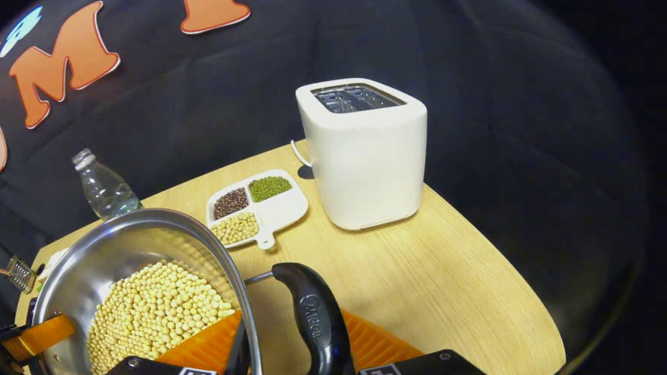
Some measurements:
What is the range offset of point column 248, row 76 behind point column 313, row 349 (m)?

0.357

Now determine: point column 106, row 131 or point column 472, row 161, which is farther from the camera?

point column 472, row 161

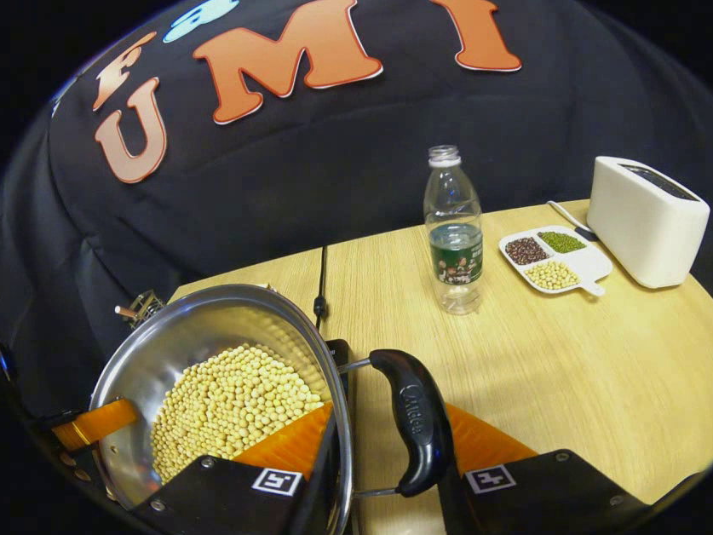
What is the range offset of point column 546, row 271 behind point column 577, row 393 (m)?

0.146

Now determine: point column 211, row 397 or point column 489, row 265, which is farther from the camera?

point column 489, row 265

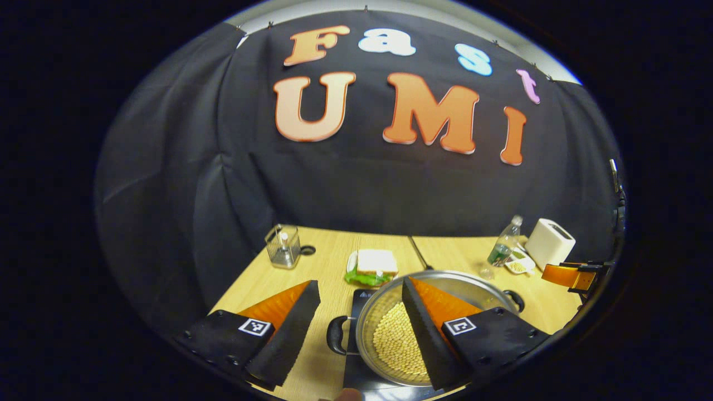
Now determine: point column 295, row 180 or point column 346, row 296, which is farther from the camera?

point column 295, row 180

